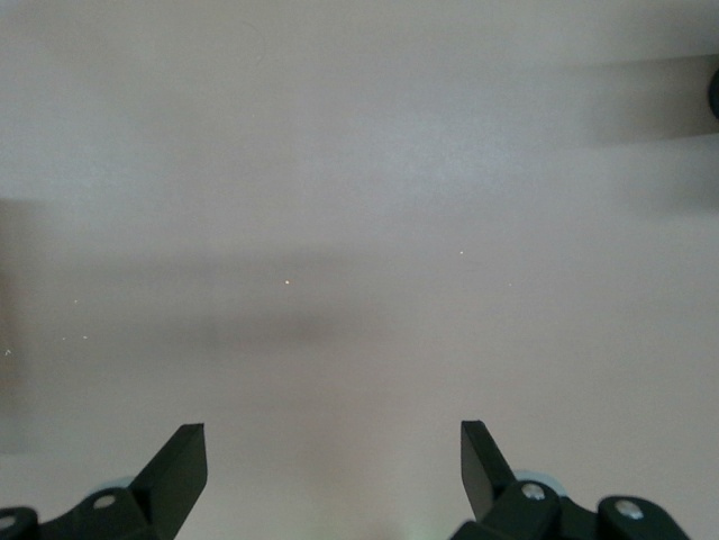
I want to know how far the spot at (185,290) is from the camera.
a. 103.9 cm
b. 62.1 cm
b. 62.1 cm
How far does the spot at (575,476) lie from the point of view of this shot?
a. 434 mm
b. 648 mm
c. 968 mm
b. 648 mm
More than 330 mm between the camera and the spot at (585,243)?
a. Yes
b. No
a. Yes
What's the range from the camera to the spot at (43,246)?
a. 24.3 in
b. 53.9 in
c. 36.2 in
a. 24.3 in
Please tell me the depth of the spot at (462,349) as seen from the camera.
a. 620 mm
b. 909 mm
a. 620 mm
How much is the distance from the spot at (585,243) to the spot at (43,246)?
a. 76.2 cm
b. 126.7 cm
a. 76.2 cm
